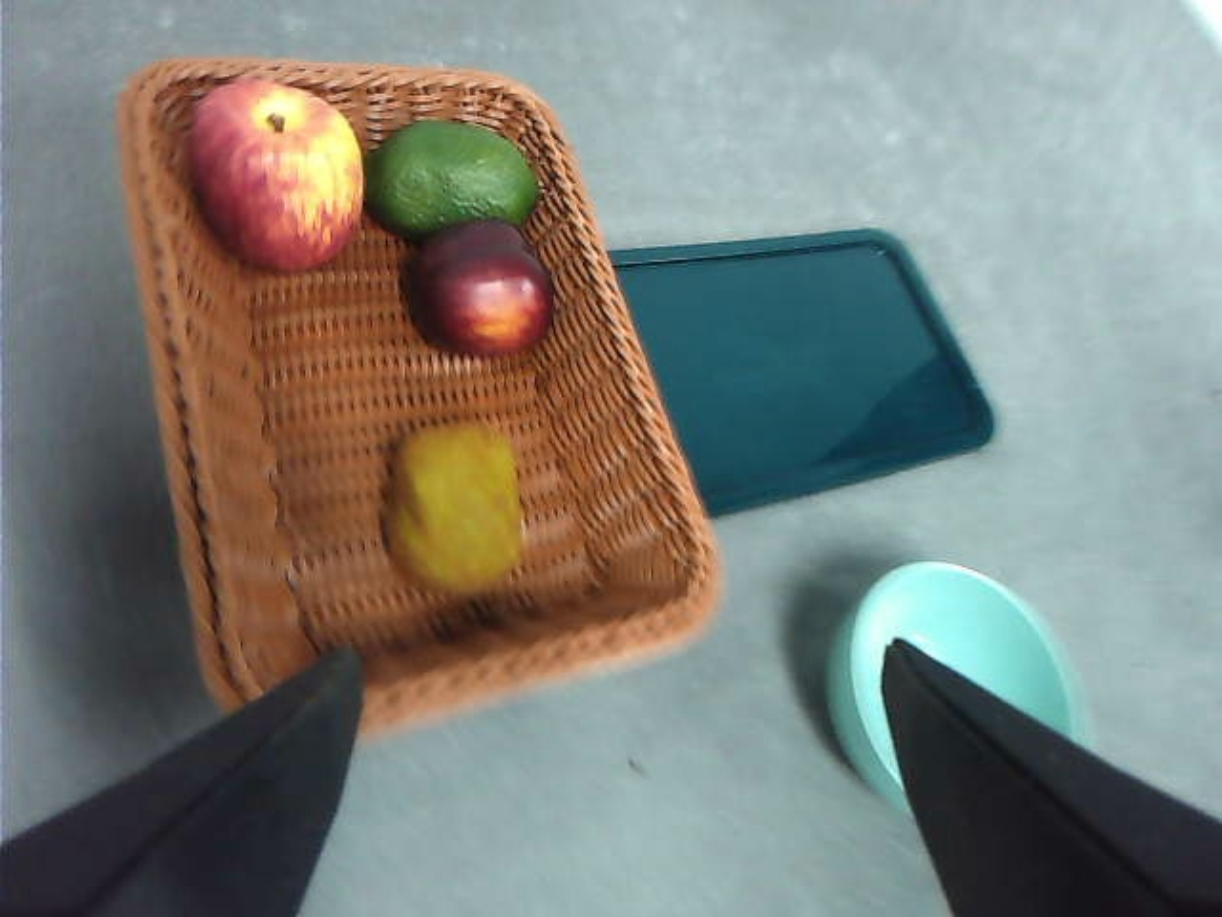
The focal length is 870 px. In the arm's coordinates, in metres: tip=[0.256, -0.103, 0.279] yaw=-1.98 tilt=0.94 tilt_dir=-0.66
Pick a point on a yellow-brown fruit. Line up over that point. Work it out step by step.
Yellow-brown fruit: pixel (455, 505)
Where the gripper would land: (416, 872)
Gap right in the picture ~ -0.007 m (measured parallel to the ground, though from here the point appears right of the landing spot)
Gap up in the picture ~ 0.120 m
Picture right, in the arm's axes = (cos(yaw), sin(yaw)) = (cos(-1.98), sin(-1.98)) = (-0.398, -0.917)
Picture up, in the arm's axes = (-sin(yaw), cos(yaw)) = (0.917, -0.398)
Move = gap right * picture right + gap up * picture up = -0.007 * (-0.398, -0.917) + 0.120 * (0.917, -0.398) = (0.113, -0.041) m
Goal = tip + move = (0.256, -0.103) + (0.113, -0.041) = (0.369, -0.144) m
Distance to move = sqrt(0.113**2 + (-0.041)**2) = 0.120 m
Lined up before the move (within 0.02 m)? 0.120 >= 0.02, so no
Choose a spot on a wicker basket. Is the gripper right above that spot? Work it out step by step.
Wicker basket: pixel (212, 497)
Where the gripper would land: (416, 872)
Gap right in the picture ~ -0.091 m
Gap up in the picture ~ 0.108 m
Picture right, in the arm's axes = (cos(yaw), sin(yaw)) = (cos(-1.98), sin(-1.98)) = (-0.398, -0.917)
Picture up, in the arm's axes = (-sin(yaw), cos(yaw)) = (0.917, -0.398)
Move = gap right * picture right + gap up * picture up = -0.091 * (-0.398, -0.917) + 0.108 * (0.917, -0.398) = (0.135, 0.040) m
Goal = tip + move = (0.256, -0.103) + (0.135, 0.040) = (0.391, -0.063) m
Distance to move = sqrt(0.135**2 + 0.040**2) = 0.141 m
Lined up (within 0.02 m)? 0.141 >= 0.02, so no
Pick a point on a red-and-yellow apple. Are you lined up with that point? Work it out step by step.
Red-and-yellow apple: pixel (277, 170)
Where the gripper would land: (416, 872)
Gap right in the picture ~ -0.095 m
Gap up in the picture ~ 0.244 m
Picture right, in the arm's axes = (cos(yaw), sin(yaw)) = (cos(-1.98), sin(-1.98)) = (-0.398, -0.917)
Picture up, in the arm's axes = (-sin(yaw), cos(yaw)) = (0.917, -0.398)
Move = gap right * picture right + gap up * picture up = -0.095 * (-0.398, -0.917) + 0.244 * (0.917, -0.398) = (0.262, -0.010) m
Goal = tip + move = (0.256, -0.103) + (0.262, -0.010) = (0.518, -0.113) m
Distance to move = sqrt(0.262**2 + (-0.010)**2) = 0.262 m
Lined up (within 0.02 m)? 0.262 >= 0.02, so no
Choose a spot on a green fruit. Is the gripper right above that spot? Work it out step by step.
Green fruit: pixel (453, 176)
Where the gripper would land: (416, 872)
Gap right in the picture ~ -0.025 m (measured parallel to the ground, though from here the point appears right of the landing spot)
Gap up in the picture ~ 0.280 m
Picture right, in the arm's axes = (cos(yaw), sin(yaw)) = (cos(-1.98), sin(-1.98)) = (-0.398, -0.917)
Picture up, in the arm's axes = (-sin(yaw), cos(yaw)) = (0.917, -0.398)
Move = gap right * picture right + gap up * picture up = -0.025 * (-0.398, -0.917) + 0.280 * (0.917, -0.398) = (0.267, -0.089) m
Goal = tip + move = (0.256, -0.103) + (0.267, -0.089) = (0.523, -0.192) m
Distance to move = sqrt(0.267**2 + (-0.089)**2) = 0.281 m
Lined up (within 0.02 m)? 0.281 >= 0.02, so no
